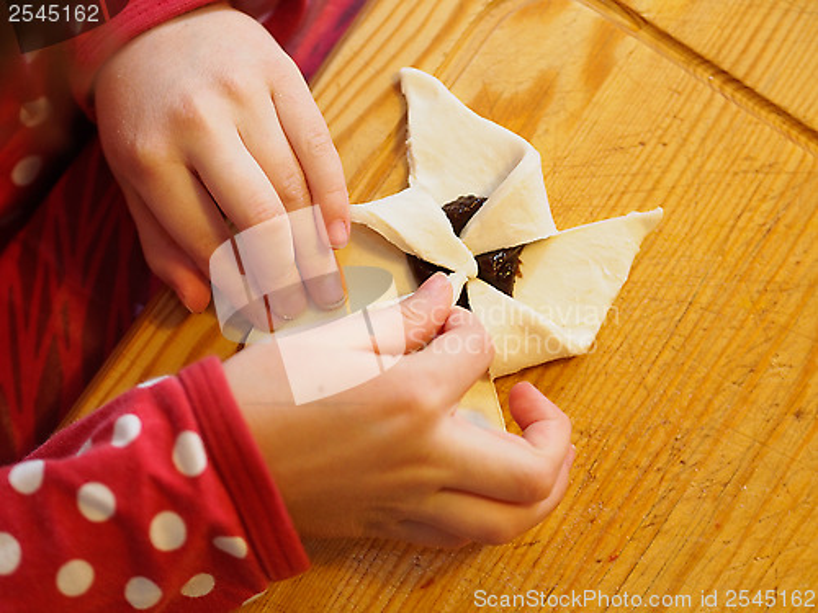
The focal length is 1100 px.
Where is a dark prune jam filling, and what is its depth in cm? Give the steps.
Pixel: (488, 262)
Endpoints: (444, 211), (514, 280)
Size in pixels = √((514 - 444)² + (280 - 211)²) = 98 px
True size ≈ 2.7 cm
Depth = focal length · true size / size in pixels = 1100 · 2.7 / 98 = 30.3 cm
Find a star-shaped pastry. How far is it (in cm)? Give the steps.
Pixel: (499, 226)
Endpoints: (401, 72), (594, 337)
Size in pixels = √((594 - 401)² + (337 - 72)²) = 328 px
True size ≈ 9.1 cm
Depth = focal length · true size / size in pixels = 1100 · 9.1 / 328 = 30.5 cm
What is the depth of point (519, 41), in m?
0.33
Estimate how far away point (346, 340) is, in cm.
26.8
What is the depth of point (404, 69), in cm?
31.8
